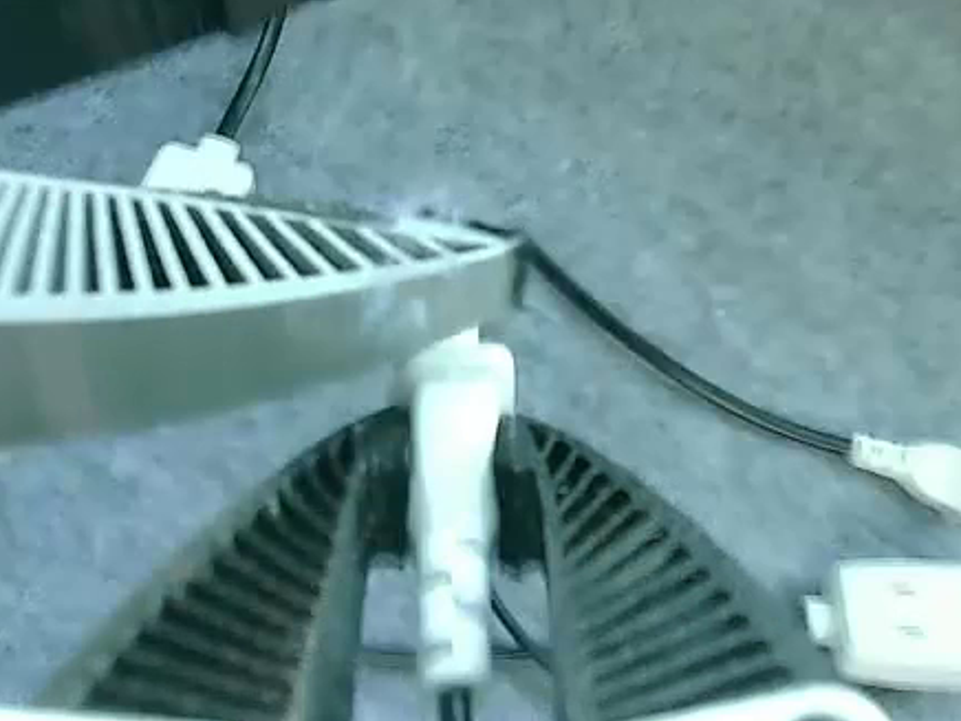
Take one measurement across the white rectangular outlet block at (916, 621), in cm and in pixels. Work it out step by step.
True size ≈ 3.3 cm
Edges: (914, 688), (919, 561)
Size in the image = √((919 − 914)² + (688 − 561)²) = 127 px
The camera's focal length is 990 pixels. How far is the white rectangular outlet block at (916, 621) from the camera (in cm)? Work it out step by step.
Distance from the camera = focal length × true size / size in the image = 990 × 3.3 / 127 = 25.7 cm
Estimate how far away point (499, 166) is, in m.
0.325
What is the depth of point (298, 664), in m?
0.083
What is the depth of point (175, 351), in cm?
10.4
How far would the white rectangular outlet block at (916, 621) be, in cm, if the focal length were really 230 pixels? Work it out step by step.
Distance from the camera = focal length × true size / size in the image = 230 × 3.3 / 127 = 6.0 cm
